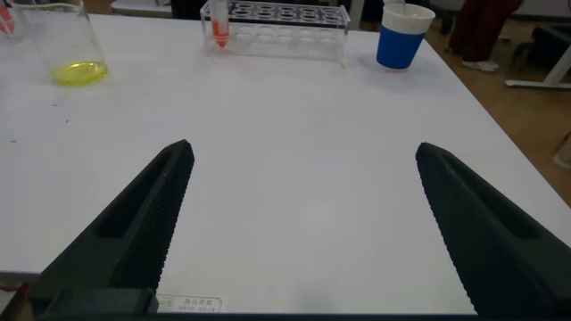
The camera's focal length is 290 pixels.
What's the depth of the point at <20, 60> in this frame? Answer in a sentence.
The camera is separated from the point at <20, 60> by 0.460 meters.
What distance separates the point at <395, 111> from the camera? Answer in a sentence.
The point at <395, 111> appears at a camera distance of 0.408 meters.
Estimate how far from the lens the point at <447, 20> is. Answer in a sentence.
From the viewpoint of this photo, the point at <447, 20> is 2.611 meters away.
